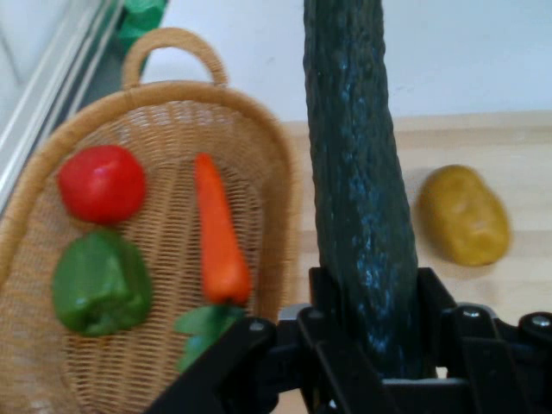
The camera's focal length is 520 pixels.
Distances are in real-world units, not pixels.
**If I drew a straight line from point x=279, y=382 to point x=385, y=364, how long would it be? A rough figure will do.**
4cm

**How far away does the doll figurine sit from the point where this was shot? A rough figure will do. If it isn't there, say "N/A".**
N/A

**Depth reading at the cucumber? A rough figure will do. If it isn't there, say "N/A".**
17cm

